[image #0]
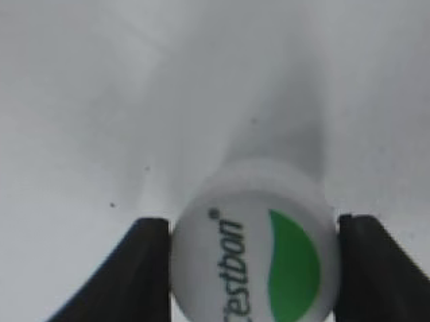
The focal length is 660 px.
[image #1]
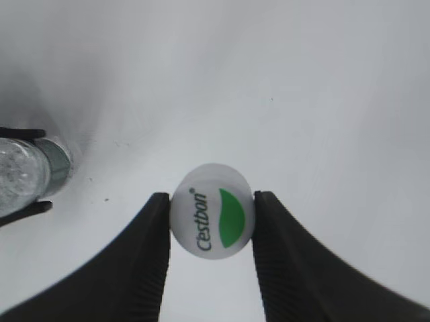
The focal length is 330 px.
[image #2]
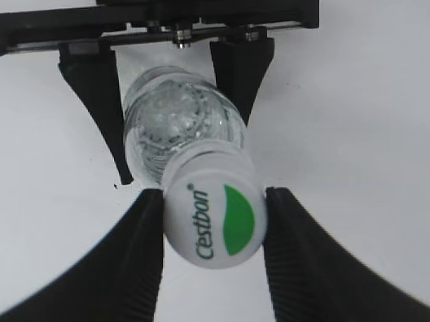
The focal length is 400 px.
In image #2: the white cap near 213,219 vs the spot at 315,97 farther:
The spot at 315,97.
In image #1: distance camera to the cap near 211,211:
11.0 cm.
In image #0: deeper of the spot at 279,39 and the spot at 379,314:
The spot at 279,39.
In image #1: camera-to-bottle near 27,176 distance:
23.1 cm.
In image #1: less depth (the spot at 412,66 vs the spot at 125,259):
The spot at 125,259.
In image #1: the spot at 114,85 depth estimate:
31.3 cm.
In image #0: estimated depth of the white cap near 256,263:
10.9 cm.
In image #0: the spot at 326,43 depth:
11.0 cm.
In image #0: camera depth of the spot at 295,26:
10.9 cm.
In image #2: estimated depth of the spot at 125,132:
18.3 cm.
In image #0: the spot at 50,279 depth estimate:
12.9 cm.
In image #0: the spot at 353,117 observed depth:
11.4 cm.
